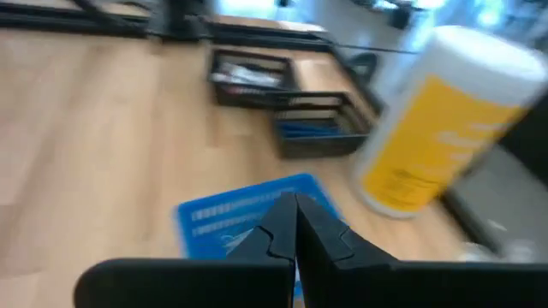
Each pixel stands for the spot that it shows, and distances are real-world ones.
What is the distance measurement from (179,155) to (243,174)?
0.091 metres

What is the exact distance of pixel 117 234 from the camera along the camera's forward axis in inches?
11.19

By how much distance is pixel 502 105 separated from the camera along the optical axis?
236mm

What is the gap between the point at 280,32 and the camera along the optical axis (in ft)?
2.278

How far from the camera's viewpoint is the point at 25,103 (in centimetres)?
38.9

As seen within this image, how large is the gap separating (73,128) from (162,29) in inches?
12.03

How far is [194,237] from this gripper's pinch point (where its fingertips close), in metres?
0.198

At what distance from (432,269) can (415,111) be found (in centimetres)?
28.0

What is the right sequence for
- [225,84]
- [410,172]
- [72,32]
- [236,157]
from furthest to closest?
[72,32] → [225,84] → [236,157] → [410,172]

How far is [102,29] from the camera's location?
553 mm

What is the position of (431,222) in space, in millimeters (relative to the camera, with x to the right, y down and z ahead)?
(217, 90, 373)

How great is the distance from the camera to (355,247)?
0.064 metres

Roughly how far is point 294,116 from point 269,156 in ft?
0.321

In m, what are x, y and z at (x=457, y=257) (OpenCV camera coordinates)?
(0.231, 0.126, 0.341)

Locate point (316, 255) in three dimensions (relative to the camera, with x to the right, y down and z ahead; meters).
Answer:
(0.012, 0.026, 0.072)

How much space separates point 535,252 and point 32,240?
6.856 ft

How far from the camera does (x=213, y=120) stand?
1.437 feet

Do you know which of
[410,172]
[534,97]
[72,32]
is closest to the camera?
[534,97]

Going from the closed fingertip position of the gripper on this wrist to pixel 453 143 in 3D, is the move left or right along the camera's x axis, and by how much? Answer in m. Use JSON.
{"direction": "right", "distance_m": 0.167}

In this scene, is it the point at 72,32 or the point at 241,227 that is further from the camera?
the point at 72,32

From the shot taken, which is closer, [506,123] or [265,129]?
[506,123]

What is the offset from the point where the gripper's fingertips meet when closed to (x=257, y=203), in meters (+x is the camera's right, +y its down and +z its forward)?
(-0.026, 0.032, 0.187)

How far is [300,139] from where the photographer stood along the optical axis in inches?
14.29

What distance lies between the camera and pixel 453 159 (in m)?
0.283

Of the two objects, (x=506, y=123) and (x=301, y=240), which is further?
(x=506, y=123)

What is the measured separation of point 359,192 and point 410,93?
0.488 feet

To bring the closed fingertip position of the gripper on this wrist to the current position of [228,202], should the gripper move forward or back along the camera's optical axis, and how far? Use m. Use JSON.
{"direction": "forward", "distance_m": 0.169}
